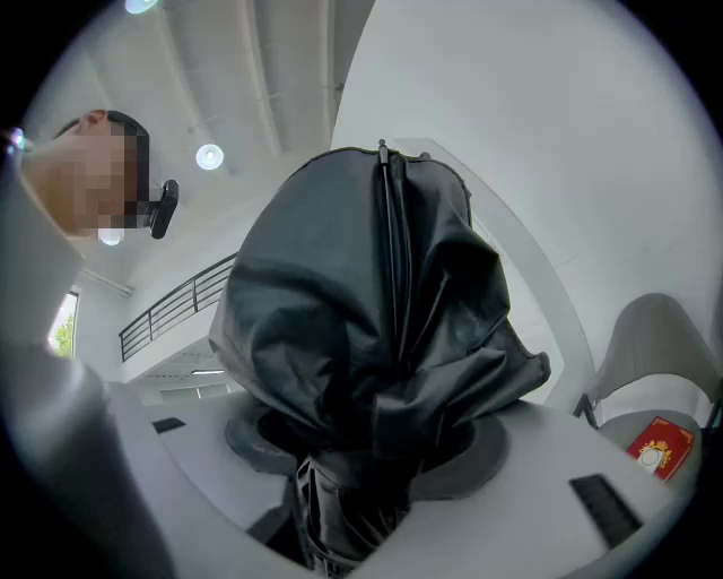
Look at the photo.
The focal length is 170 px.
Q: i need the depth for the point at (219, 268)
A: Roughly 107.5 inches.
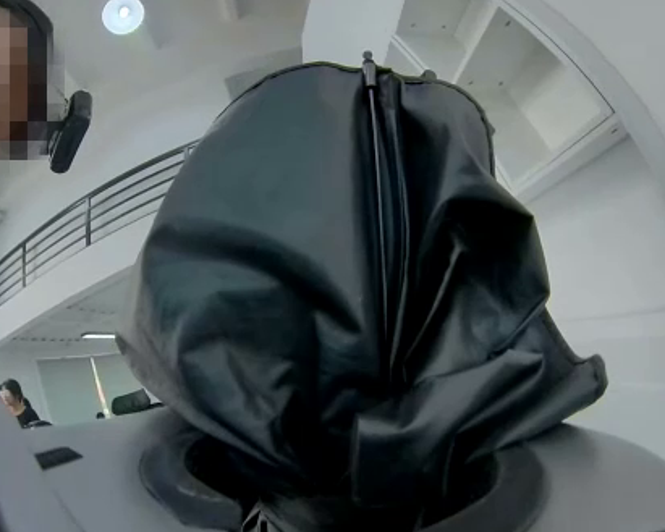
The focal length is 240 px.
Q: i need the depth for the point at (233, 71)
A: Roughly 125.4 inches.
